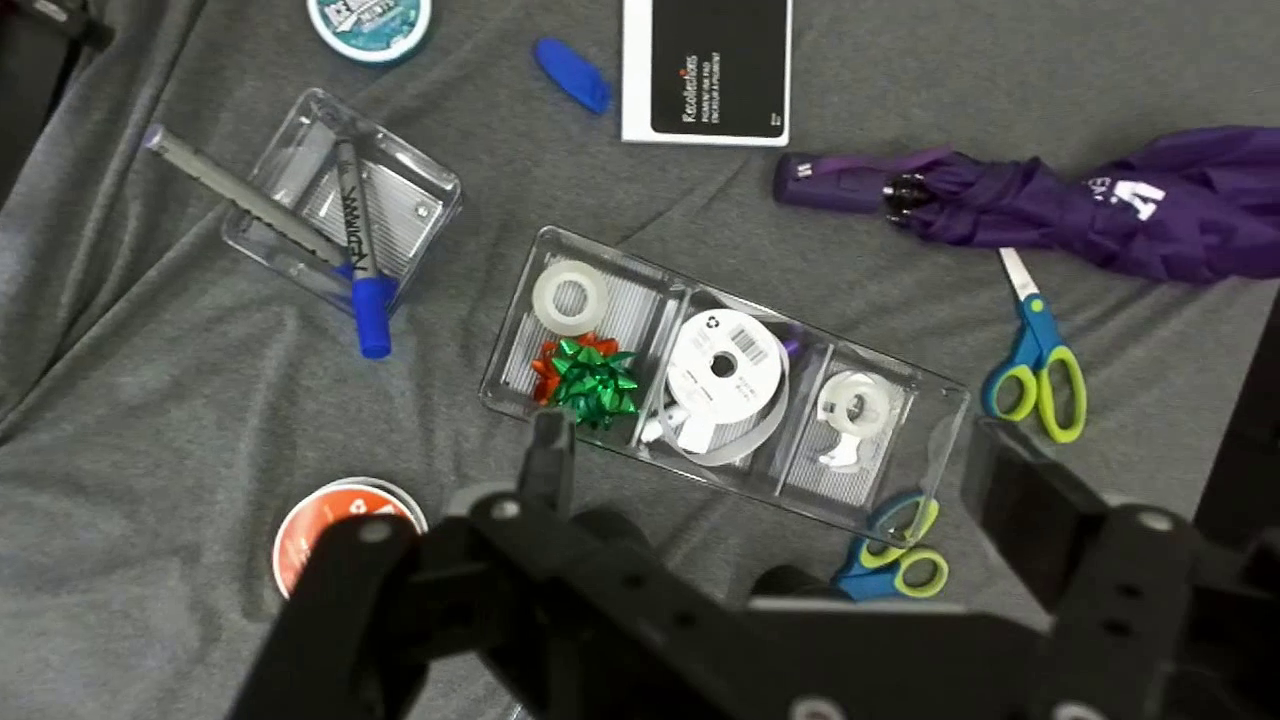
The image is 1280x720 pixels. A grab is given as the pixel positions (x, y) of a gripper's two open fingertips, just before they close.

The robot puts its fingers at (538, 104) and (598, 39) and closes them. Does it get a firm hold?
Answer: Yes

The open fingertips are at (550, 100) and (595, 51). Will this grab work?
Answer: Yes

